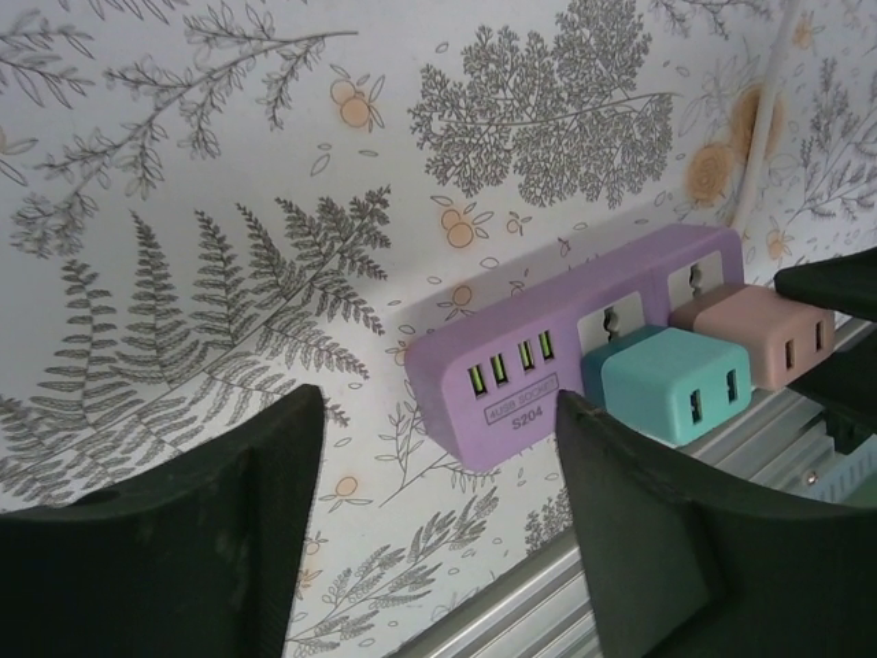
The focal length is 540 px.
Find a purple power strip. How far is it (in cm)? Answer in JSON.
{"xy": [485, 428], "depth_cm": 19.9}
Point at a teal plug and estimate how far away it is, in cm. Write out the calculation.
Position in the image: (680, 383)
Endpoints: (601, 366), (747, 405)
Apparent size = sqrt((747 - 601)**2 + (405 - 366)**2) = 151 px
Real size ~ 5.2 cm
Distance from the camera = focal length * real size / apparent size = 540 * 5.2 / 151 = 18.6 cm
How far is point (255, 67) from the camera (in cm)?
16.8
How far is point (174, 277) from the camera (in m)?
0.171
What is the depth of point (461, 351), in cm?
19.1
